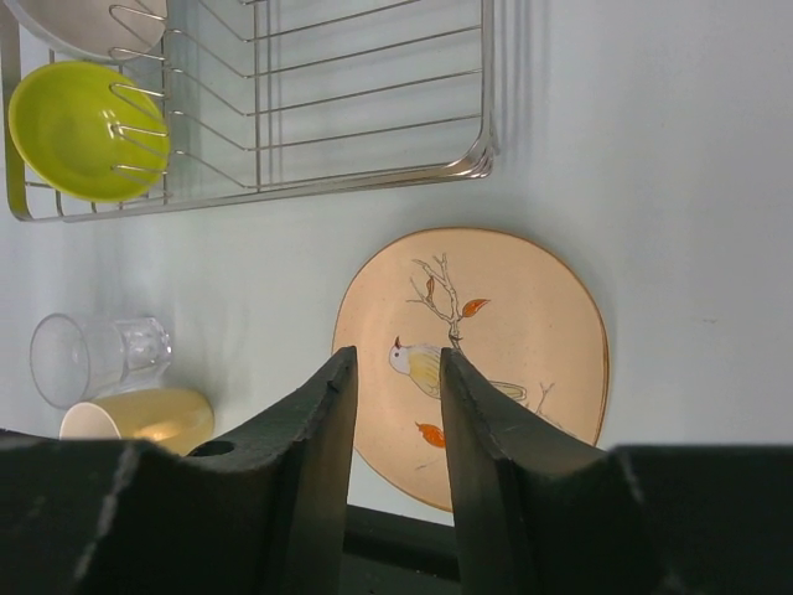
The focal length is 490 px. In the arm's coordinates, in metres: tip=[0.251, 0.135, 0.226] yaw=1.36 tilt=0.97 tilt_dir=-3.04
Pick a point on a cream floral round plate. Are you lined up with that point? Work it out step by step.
Cream floral round plate: pixel (480, 291)
Going straight down, the gripper lands at: (526, 327)
Gap right in the picture ≈ -0.032 m
Gap up in the picture ≈ 0.025 m
Picture right, in the arm's axes = (cos(yaw), sin(yaw)) = (cos(1.36), sin(1.36)) = (0.209, 0.978)
Picture up, in the arm's axes = (-sin(yaw), cos(yaw)) = (-0.978, 0.209)
Move = gap right × picture right + gap up × picture up = -0.032 × (0.209, 0.978) + 0.025 × (-0.978, 0.209) = (-0.031, -0.026) m
New position = tip + move = (0.251, 0.135) + (-0.031, -0.026) = (0.220, 0.109) m
Distance to move = √((-0.031)² + (-0.026)²) = 0.040 m
Lined up (within 0.02 m)? 0.040 ≥ 0.02, so no
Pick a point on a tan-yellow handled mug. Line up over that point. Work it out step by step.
Tan-yellow handled mug: pixel (175, 418)
Going straight down, the gripper lands at: (526, 327)
Gap right in the picture ≈ -0.288 m
Gap up in the picture ≈ -0.079 m
Picture right, in the arm's axes = (cos(yaw), sin(yaw)) = (cos(1.36), sin(1.36)) = (0.209, 0.978)
Picture up, in the arm's axes = (-sin(yaw), cos(yaw)) = (-0.978, 0.209)
Move = gap right × picture right + gap up × picture up = -0.288 × (0.209, 0.978) + (-0.079) × (-0.978, 0.209) = (0.017, -0.298) m
New position = tip + move = (0.251, 0.135) + (0.017, -0.298) = (0.268, -0.163) m
Distance to move = √(0.017² + (-0.298)²) = 0.298 m
Lined up before the move (within 0.02 m)? 0.298 ≥ 0.02, so no
